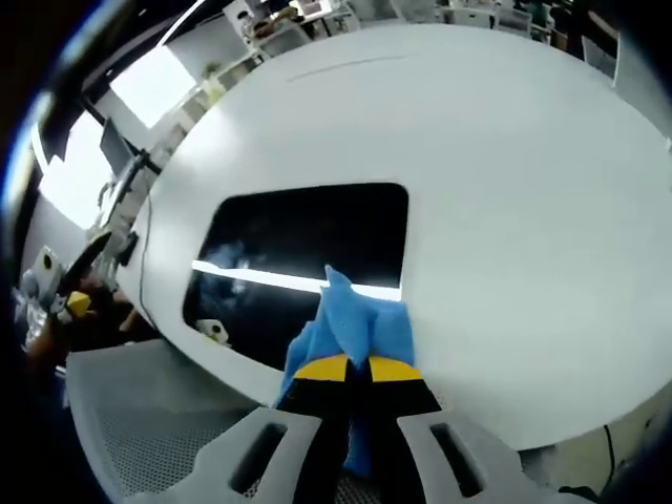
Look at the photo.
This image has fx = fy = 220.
Query: For the white table seen at (525, 210) and the blue cleaning cloth seen at (352, 320), whose distance to the camera is larger?
Result: The white table
Query: Measure how far the white table seen at (525, 210) and the blue cleaning cloth seen at (352, 320) are from each other. (Unit: inches)
Result: Roughly 6.2in
Query: how about pixel (405, 381), is it farther than 7in from the camera
Result: No
Query: Less than 14in between the lens and pixel (438, 106)?
Result: Yes
